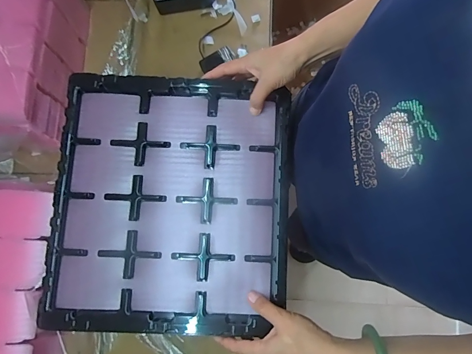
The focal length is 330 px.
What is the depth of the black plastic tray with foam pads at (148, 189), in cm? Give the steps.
Endpoints: (163, 77), (163, 334)
Real size ≈ 37.0 cm
Size in pixels = 334 − 77 = 257 px
Depth = focal length × real size / size in pixels = 330 × 37.0 / 257 = 47.5 cm
